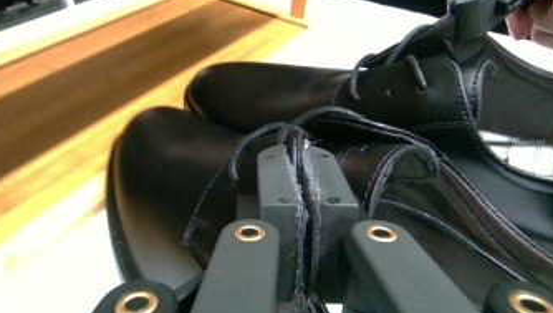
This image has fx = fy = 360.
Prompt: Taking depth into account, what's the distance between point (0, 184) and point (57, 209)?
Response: approx 4.9 centimetres

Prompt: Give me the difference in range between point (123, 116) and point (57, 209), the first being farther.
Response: Just about 6.7 centimetres.

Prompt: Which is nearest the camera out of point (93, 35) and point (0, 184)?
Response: Point (0, 184) sits closer.

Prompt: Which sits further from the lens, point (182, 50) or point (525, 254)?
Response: My answer is point (182, 50).

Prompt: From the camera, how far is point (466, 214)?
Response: Depth: 11.6 centimetres.

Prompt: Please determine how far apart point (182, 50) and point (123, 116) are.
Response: approx 11.6 centimetres

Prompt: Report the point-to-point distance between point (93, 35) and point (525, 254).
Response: Roughly 42.5 centimetres.

